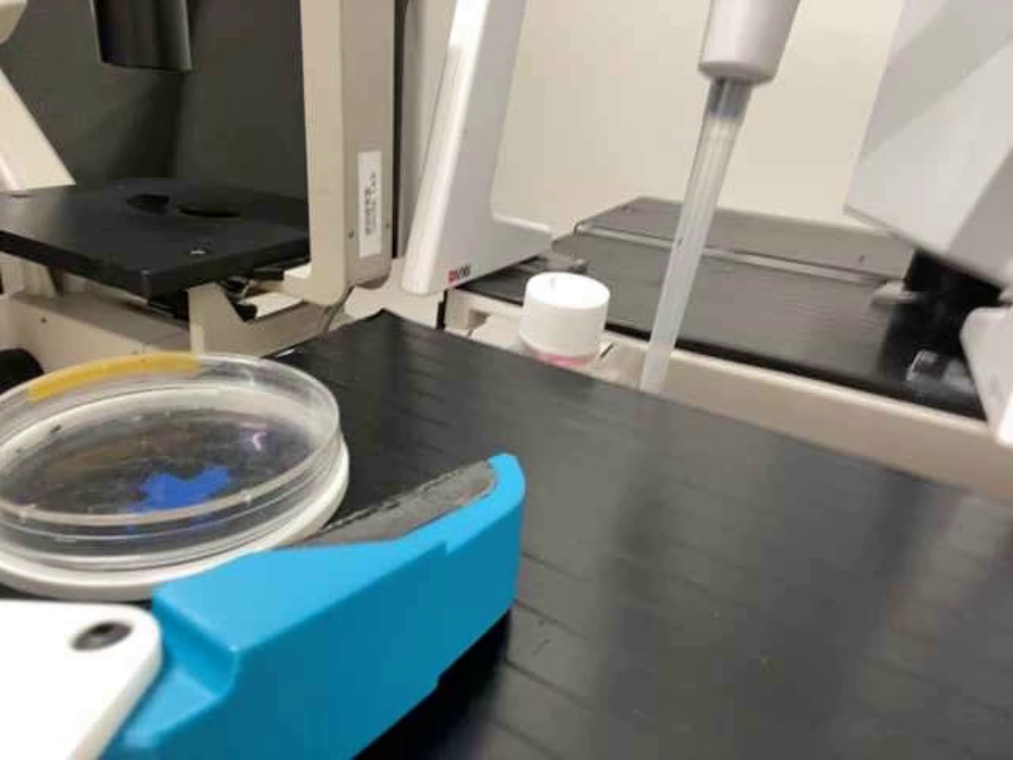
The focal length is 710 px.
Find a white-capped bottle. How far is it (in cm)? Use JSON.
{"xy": [565, 317], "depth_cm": 31.9}
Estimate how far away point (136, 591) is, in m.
0.161
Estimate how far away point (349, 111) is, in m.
0.326
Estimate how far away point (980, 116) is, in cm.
37.2
